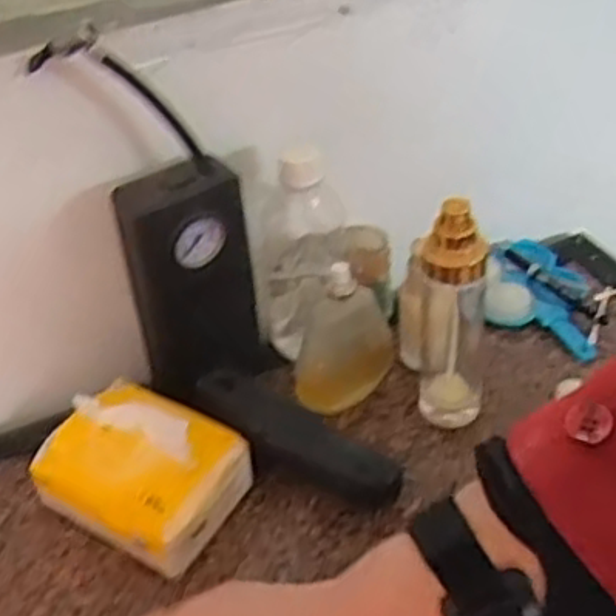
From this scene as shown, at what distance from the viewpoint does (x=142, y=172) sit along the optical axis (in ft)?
2.105

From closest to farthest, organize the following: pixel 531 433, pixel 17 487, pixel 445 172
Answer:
pixel 531 433 < pixel 17 487 < pixel 445 172

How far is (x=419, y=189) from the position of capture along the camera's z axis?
31.65 inches

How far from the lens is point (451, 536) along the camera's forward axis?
14.62 inches

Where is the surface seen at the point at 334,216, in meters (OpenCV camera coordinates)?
(0.019, -0.067, 0.662)

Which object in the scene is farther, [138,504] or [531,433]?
[138,504]

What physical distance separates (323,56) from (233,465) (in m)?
0.297

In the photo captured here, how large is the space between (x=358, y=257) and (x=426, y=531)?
0.354 m

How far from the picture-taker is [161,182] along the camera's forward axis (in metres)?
0.615

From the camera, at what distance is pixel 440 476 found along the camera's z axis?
0.624m

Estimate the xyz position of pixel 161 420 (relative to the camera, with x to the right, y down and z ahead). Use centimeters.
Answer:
(-9.2, 7.0, 58.0)

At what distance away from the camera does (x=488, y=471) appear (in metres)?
0.382

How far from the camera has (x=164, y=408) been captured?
23.60 inches

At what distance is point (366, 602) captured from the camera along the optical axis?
0.381 metres

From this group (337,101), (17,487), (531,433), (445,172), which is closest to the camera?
(531,433)

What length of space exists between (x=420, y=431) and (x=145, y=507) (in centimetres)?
20.3

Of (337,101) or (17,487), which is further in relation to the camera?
(337,101)

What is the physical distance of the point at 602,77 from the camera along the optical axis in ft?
2.808

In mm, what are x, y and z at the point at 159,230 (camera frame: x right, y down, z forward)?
(-98, -51, 597)

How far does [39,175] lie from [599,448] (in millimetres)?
426

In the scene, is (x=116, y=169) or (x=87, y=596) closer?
(x=87, y=596)

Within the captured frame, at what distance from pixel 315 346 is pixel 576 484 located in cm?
30.9

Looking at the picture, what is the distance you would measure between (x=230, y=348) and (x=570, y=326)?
26.2 cm
